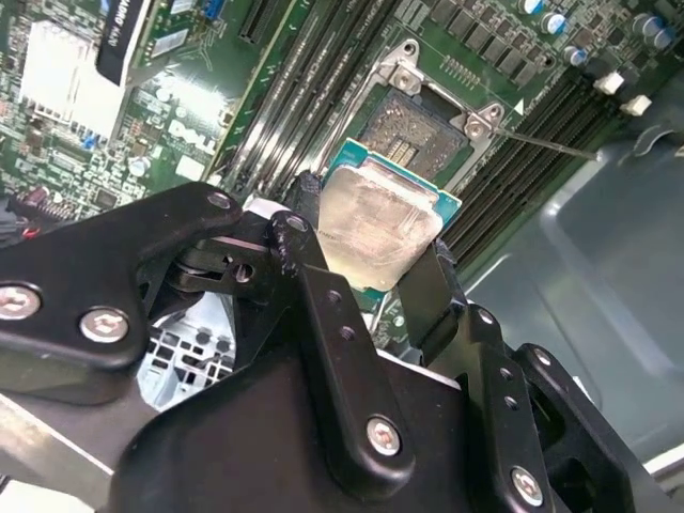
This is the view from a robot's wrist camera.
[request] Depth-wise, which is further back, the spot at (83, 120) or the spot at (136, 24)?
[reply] The spot at (83, 120).
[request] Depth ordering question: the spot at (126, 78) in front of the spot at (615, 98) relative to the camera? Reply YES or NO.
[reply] YES.
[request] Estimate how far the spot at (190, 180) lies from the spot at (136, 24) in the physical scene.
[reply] 4.5 in.
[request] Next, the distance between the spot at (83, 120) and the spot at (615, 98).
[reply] 10.4 in.
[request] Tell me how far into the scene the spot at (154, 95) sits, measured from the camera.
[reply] 8.5 in.
